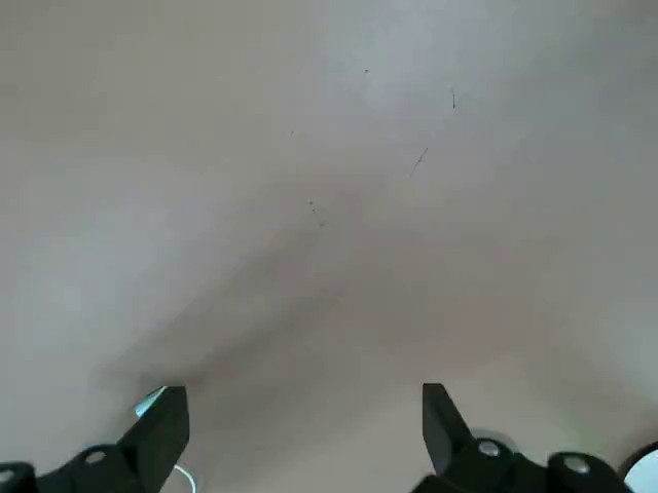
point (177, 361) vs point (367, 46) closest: point (367, 46)
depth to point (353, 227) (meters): 0.47
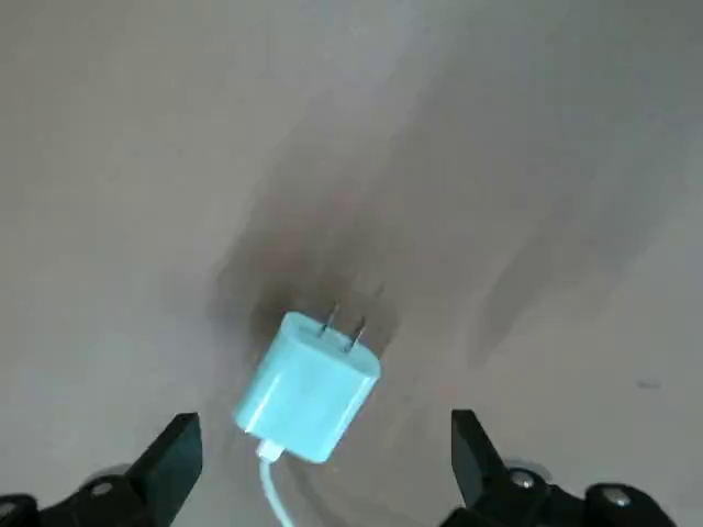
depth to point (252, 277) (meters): 0.17
